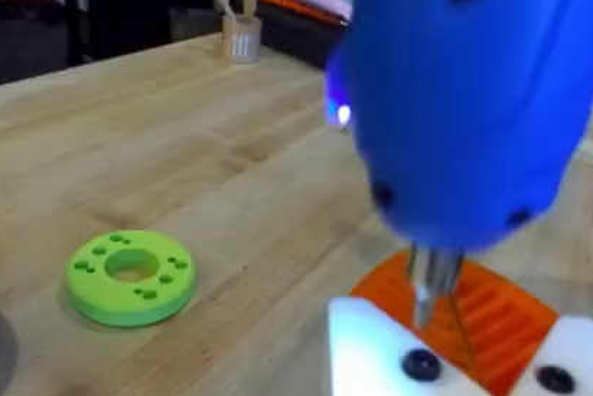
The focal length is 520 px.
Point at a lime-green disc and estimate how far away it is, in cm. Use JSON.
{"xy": [130, 270], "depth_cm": 39.6}
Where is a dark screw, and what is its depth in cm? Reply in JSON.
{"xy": [416, 369], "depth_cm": 11.0}
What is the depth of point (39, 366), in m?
0.324
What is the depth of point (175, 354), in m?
0.347
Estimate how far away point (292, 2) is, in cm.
85.6
